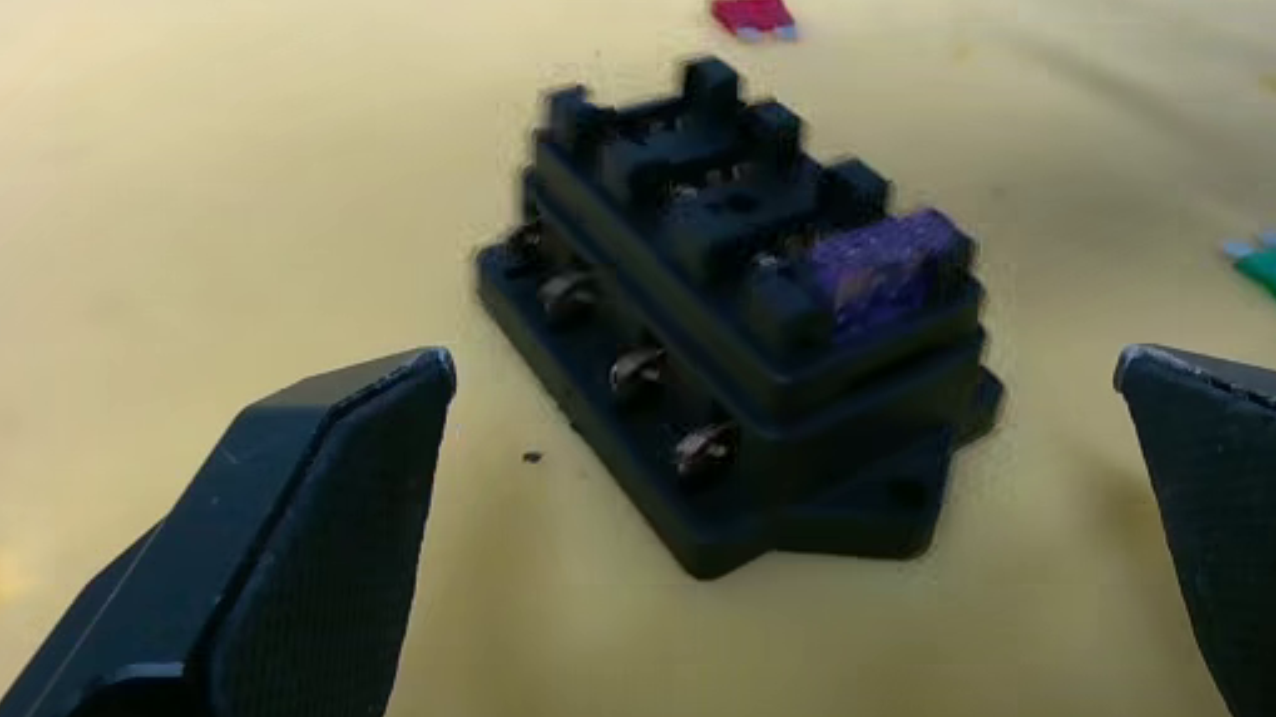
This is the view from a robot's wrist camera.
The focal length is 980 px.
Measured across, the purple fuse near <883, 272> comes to 12 millimeters.
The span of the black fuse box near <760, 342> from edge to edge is 52 millimeters.
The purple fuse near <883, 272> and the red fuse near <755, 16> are 148 millimeters apart.
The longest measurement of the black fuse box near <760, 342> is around 76 millimeters.
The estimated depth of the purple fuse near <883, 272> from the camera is 118 millimeters.
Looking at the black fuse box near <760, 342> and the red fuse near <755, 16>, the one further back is the red fuse.
